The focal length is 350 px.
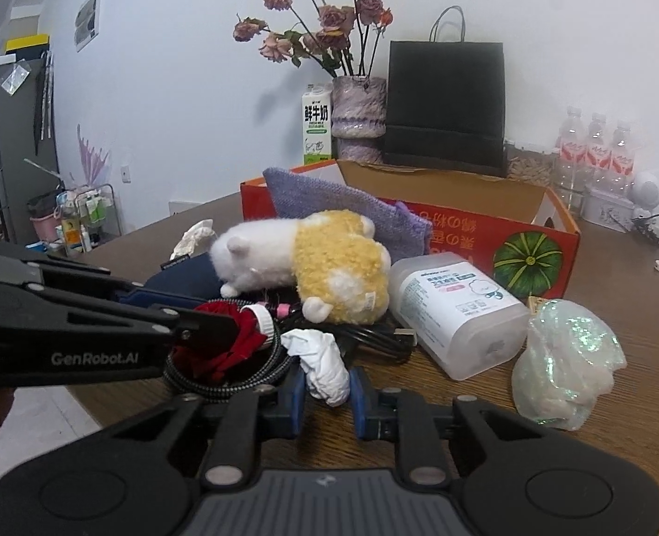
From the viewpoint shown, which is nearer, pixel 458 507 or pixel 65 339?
pixel 458 507

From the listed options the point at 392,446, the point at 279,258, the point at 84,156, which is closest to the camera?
the point at 392,446

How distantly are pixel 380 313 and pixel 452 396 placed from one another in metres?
0.065

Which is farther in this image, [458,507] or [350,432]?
[350,432]

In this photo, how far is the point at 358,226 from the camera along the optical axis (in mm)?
239

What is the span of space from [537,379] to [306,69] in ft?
3.147

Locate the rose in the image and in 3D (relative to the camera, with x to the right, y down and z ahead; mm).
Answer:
(238,349), at (-51, 45, 186)

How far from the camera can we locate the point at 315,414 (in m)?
0.171

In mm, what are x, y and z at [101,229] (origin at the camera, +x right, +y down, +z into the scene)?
(-1288, -240, 1651)

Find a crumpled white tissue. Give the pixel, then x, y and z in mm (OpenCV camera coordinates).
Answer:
(325, 368), at (-2, 39, 132)

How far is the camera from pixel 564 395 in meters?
0.131

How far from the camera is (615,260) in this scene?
0.363m

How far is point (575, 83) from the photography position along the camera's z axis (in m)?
0.536

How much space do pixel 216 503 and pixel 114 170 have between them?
1.941 meters

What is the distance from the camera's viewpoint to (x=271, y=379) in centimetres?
17.4

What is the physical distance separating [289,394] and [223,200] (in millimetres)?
568

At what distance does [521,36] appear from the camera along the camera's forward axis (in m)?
0.557

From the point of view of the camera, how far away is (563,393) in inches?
5.13

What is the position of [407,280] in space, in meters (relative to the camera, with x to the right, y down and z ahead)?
(0.050, 0.008, 0.218)
